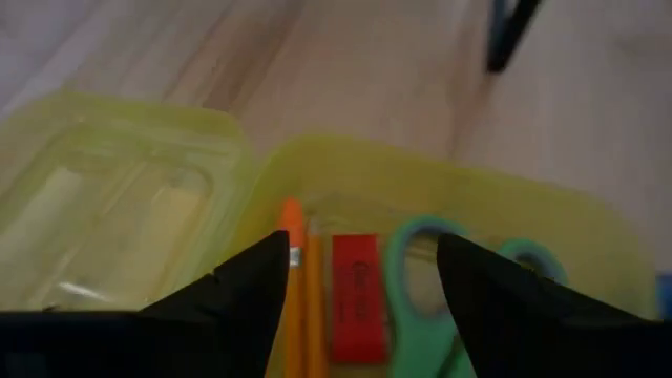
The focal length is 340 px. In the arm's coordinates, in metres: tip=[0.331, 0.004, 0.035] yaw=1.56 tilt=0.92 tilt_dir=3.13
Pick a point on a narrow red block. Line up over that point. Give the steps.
Narrow red block: at (358, 327)
Where the gripper would land: (364, 283)
Error right in the picture ≈ -0.003 m
Error up in the picture ≈ -0.017 m
Picture right, in the arm's axes = (cos(yaw), sin(yaw)) = (cos(1.56), sin(1.56)) = (0.011, 1.000)
Picture up, in the arm's axes = (-sin(yaw), cos(yaw)) = (-1.000, 0.011)
Move = error right · picture right + error up · picture up = -0.003 · (0.011, 1.000) + (-0.017) · (-1.000, 0.011) = (0.017, -0.003) m
Target = tip + move = (0.331, 0.004) + (0.017, -0.003) = (0.348, 0.001) m
Length of the move = √(0.017² + (-0.003)²) = 0.017 m
Lined up to begin with (within 0.02 m)? 0.017 < 0.02, so yes
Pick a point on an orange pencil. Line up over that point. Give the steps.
Orange pencil: at (290, 215)
Where the gripper would land: (364, 283)
Error right in the picture ≈ -0.031 m
Error up in the picture ≈ 0.029 m
Picture right, in the arm's axes = (cos(yaw), sin(yaw)) = (cos(1.56), sin(1.56)) = (0.011, 1.000)
Picture up, in the arm's axes = (-sin(yaw), cos(yaw)) = (-1.000, 0.011)
Move = error right · picture right + error up · picture up = -0.031 · (0.011, 1.000) + 0.029 · (-1.000, 0.011) = (-0.029, -0.031) m
Target = tip + move = (0.331, 0.004) + (-0.029, -0.031) = (0.302, -0.027) m
Length of the move = √((-0.029)² + (-0.031)²) = 0.042 m
Lined up to begin with (within 0.02 m)? 0.042 ≥ 0.02, so no
